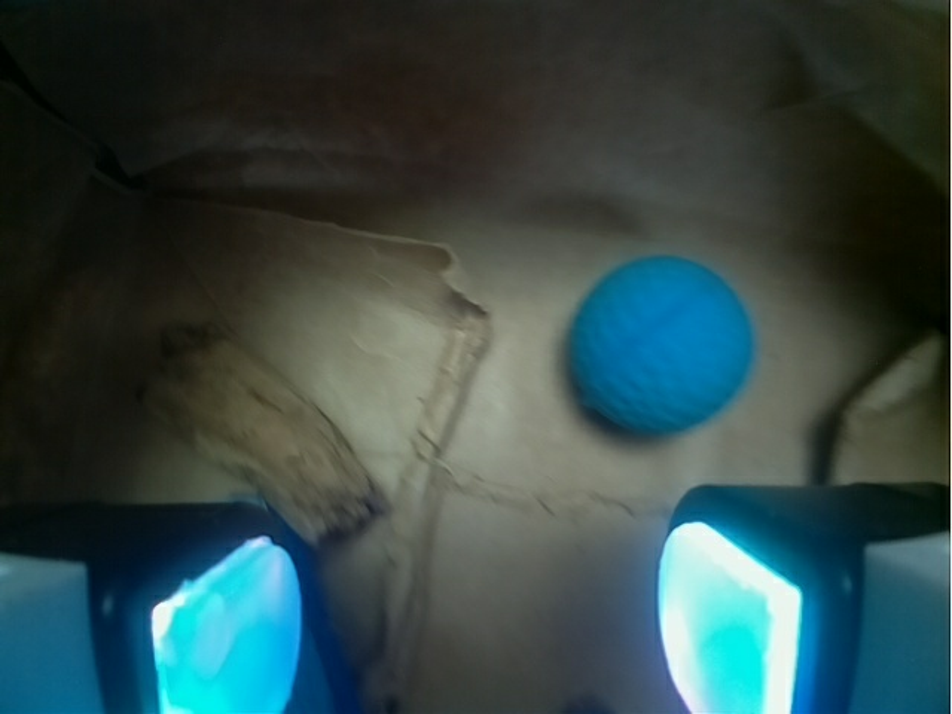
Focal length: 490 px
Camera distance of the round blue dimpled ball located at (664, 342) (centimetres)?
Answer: 9.9 centimetres
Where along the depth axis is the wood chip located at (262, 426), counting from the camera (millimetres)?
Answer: 99 millimetres
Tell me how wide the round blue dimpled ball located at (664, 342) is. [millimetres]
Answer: 40 millimetres
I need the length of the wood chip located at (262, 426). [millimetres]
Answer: 62 millimetres
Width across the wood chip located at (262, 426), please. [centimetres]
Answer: 2.2 centimetres
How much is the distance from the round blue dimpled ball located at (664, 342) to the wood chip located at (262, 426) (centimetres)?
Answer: 8.3 centimetres
